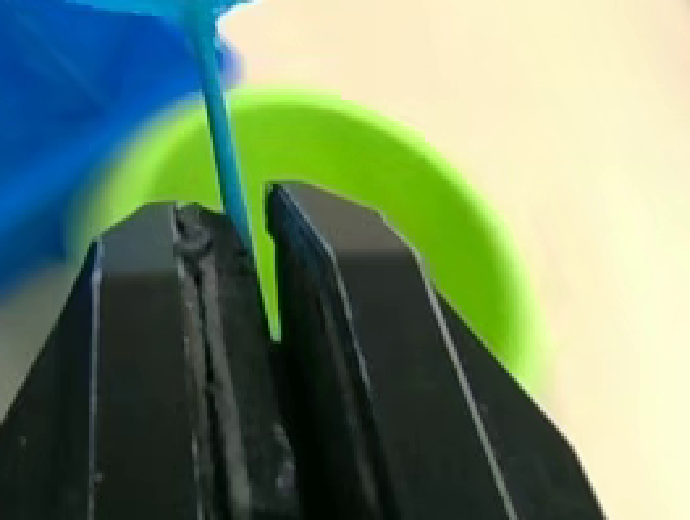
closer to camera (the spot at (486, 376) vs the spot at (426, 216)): The spot at (486, 376).
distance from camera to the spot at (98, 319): 0.07 meters.
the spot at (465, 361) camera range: 0.07 meters.
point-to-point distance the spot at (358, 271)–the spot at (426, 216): 0.24 meters.
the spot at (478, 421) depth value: 0.07 meters.
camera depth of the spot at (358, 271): 0.07 meters.
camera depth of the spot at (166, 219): 0.08 meters.
